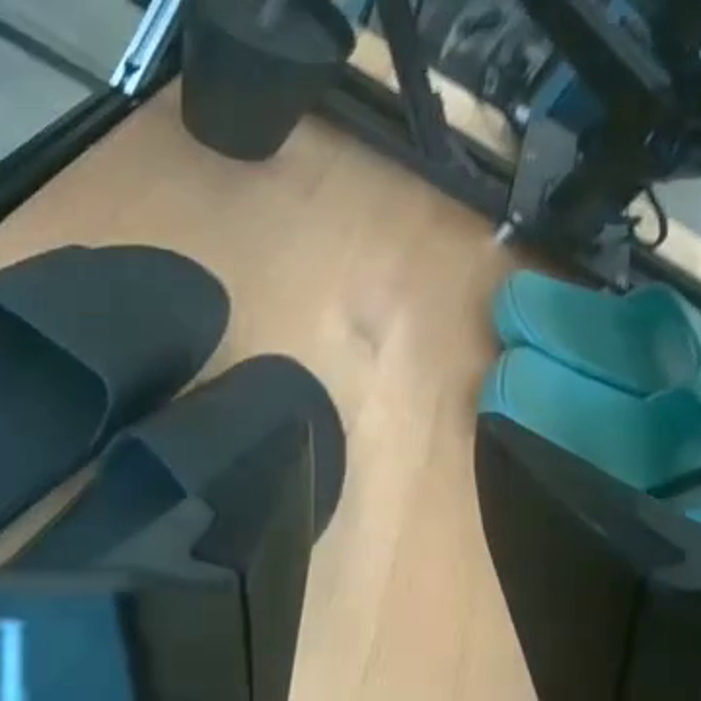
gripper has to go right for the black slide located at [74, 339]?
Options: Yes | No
No
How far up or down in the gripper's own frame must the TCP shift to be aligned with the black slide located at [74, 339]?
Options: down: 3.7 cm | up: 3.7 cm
down: 3.7 cm
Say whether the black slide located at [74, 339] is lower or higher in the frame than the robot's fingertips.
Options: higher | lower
higher
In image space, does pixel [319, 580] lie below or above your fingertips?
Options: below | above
below
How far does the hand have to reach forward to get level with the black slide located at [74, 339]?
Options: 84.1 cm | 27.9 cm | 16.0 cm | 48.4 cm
16.0 cm
